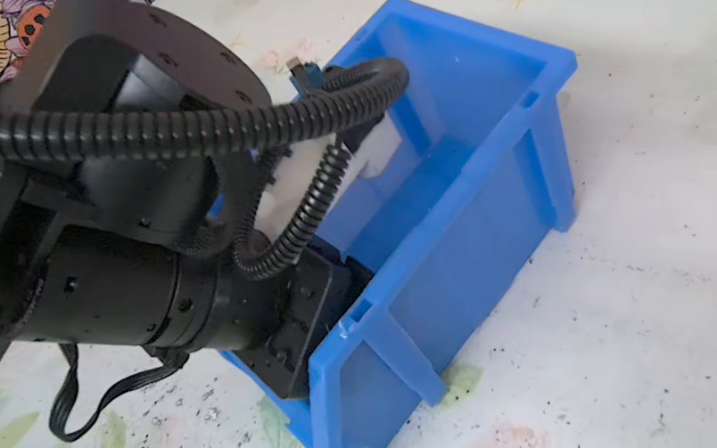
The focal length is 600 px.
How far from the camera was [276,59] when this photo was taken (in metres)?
0.652

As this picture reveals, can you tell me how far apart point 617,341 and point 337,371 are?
0.168 metres

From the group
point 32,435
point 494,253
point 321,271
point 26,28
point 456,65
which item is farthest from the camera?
point 26,28

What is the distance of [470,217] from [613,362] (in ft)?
0.381

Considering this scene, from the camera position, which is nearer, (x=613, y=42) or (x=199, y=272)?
(x=199, y=272)

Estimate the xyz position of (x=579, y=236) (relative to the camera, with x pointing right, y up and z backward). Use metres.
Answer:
(0.147, -0.009, -0.378)

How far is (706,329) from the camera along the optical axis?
309 millimetres

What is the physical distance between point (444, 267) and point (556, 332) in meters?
0.090

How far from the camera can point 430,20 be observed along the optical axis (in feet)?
1.254

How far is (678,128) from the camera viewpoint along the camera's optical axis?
1.268ft

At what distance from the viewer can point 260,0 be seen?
2.414 ft

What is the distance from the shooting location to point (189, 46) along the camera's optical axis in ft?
0.713

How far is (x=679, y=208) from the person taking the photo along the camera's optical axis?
354 millimetres

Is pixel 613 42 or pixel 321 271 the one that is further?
pixel 613 42

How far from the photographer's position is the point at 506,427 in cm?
33.4

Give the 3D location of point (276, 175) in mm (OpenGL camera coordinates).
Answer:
(-27, 15, -223)

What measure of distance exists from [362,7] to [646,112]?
332 mm

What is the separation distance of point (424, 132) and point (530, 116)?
170 mm

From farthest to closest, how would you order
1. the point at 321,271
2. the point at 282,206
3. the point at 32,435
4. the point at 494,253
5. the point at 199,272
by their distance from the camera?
1. the point at 32,435
2. the point at 494,253
3. the point at 321,271
4. the point at 199,272
5. the point at 282,206

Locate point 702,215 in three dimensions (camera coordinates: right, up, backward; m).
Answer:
(0.215, 0.004, -0.344)

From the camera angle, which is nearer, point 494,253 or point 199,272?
point 199,272

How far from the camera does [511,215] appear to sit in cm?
34.5

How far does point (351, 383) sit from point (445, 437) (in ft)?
0.266
